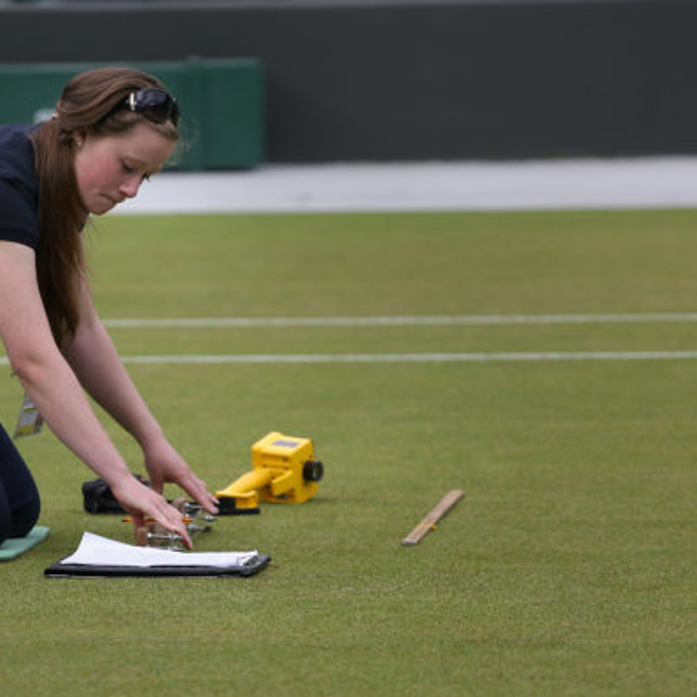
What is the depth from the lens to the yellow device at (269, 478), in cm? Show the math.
Edge pixels: (215, 494), (316, 493)
Actual size across the view ≈ 31.2 cm
Size in pixels = √((316 - 215)² + (494 - 493)²) = 101 px
Focal length ≈ 3430 px
Depth = focal length × actual size / size in pixels = 3430 × 31.2 / 101 = 1059.6 cm
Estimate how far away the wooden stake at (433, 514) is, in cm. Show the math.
Edge pixels: (460, 489), (405, 546)
Actual size across the view ≈ 23.3 cm
Size in pixels = √((460 - 405)² + (546 - 489)²) = 79 px
Depth = focal length × actual size / size in pixels = 3430 × 23.3 / 79 = 1011.6 cm
